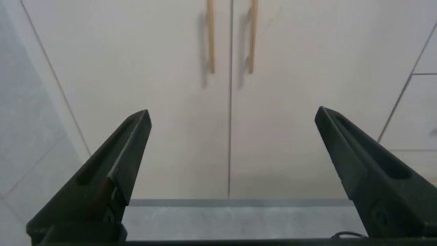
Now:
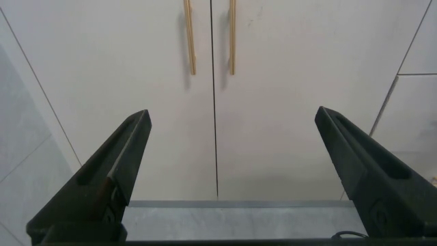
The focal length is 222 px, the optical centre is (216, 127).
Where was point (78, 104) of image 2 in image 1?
[94, 102]
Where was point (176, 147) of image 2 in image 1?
[190, 145]
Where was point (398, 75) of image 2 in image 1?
[412, 75]
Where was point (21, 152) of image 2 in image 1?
[38, 149]
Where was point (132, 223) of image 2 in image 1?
[142, 221]
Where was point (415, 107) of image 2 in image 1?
[427, 107]
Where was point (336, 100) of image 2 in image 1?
[351, 99]
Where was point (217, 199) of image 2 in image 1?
[228, 198]
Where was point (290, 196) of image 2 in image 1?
[300, 195]
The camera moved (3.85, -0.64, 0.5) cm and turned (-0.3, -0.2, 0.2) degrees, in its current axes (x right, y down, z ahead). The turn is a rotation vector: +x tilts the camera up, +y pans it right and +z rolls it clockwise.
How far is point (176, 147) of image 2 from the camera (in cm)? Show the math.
In image 1: (190, 145)
Lens distortion: small
Corrected for the turn = (190, 145) rotated by (0.3, 0.2, -0.2) degrees = (191, 144)
Parallax in x = 191 − 176 = 15 px
Pixels from centre = 191 − 216 = -25 px
Depth = (focal length × move right − pixels from centre × move ahead) / parallax = (222 × 3.85 − (-25) × 0.5) / 15 = (854.7 − (-12.5)) / 15 = 867.2 / 15 = 57.8 cm
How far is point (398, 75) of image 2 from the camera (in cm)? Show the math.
In image 1: (412, 75)
Lens distortion: too large to triangulate
Depth ≈ 45.7 cm
